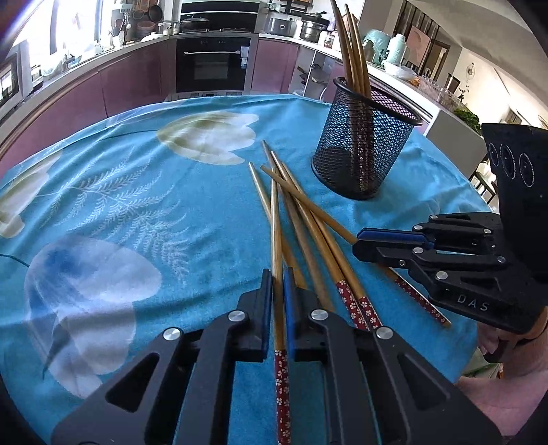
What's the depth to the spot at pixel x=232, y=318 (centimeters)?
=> It's roughly 7.8 centimeters from the lens.
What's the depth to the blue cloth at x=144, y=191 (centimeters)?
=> It's roughly 16.0 centimeters from the lens.
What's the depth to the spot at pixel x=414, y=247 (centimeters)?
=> It's roughly 11.9 centimeters from the lens.
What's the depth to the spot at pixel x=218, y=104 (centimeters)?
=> It's roughly 27.4 centimeters from the lens.
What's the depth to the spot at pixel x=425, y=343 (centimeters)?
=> It's roughly 11.6 centimeters from the lens.
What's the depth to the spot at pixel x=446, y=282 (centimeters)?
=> It's roughly 7.9 centimeters from the lens.
